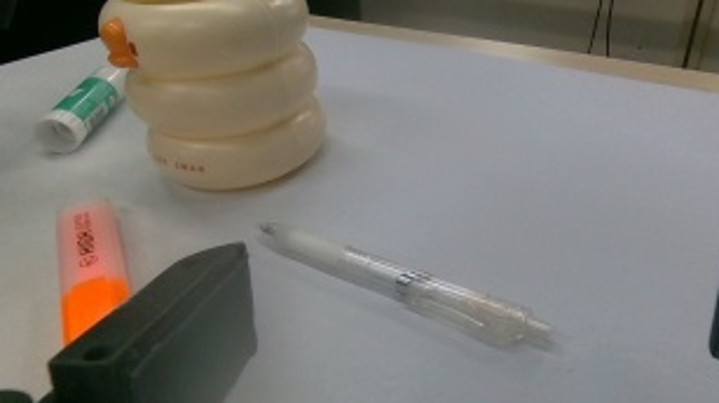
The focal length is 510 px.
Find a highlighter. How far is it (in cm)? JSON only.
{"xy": [90, 240], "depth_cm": 23.0}
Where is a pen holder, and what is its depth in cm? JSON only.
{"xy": [202, 31], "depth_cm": 22.9}
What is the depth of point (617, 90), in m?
0.372
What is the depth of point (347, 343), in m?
0.194
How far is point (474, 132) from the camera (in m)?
0.329
